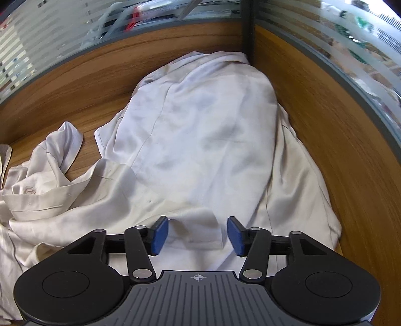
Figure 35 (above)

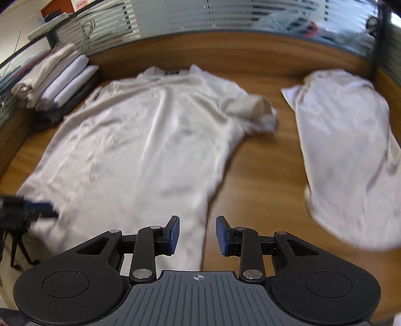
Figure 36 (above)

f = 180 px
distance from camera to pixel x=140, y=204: 260 millimeters.
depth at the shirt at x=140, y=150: 327 millimeters.
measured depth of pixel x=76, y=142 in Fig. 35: 281 millimeters.
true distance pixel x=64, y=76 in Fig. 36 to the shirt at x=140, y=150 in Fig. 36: 498 millimeters.
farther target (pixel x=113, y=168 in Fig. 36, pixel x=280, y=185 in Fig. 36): Pixel x=113, y=168 in Fig. 36.
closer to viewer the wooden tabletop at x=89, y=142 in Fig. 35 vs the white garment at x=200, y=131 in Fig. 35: The white garment.
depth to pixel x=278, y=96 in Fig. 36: 384 millimeters.
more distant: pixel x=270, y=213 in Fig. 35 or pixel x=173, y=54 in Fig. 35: Pixel x=173, y=54 in Fig. 35.
